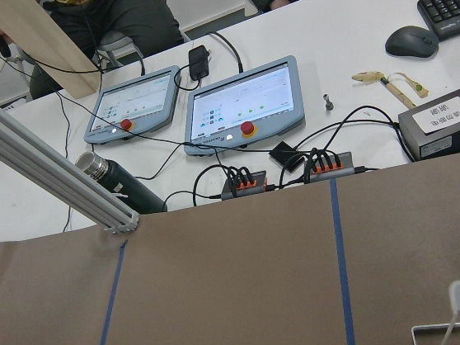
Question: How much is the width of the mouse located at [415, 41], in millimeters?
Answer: 65 mm.

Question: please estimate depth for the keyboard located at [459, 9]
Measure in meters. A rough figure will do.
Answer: 0.81 m.

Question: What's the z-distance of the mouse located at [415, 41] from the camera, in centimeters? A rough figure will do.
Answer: 79 cm.

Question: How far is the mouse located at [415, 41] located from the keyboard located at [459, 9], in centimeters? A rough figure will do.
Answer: 12 cm.

